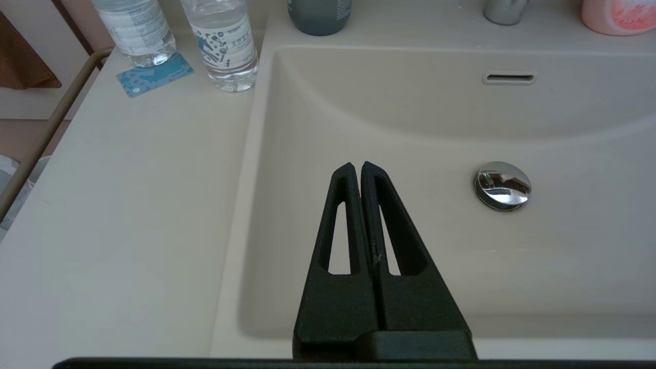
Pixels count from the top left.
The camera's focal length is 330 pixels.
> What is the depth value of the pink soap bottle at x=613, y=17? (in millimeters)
~385 millimeters
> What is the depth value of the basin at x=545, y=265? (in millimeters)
~369 millimeters
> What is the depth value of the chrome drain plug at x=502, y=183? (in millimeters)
~421 millimeters
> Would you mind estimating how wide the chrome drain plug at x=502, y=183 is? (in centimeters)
~6.7 centimeters
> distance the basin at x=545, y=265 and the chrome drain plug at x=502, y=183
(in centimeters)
~10.9 centimeters
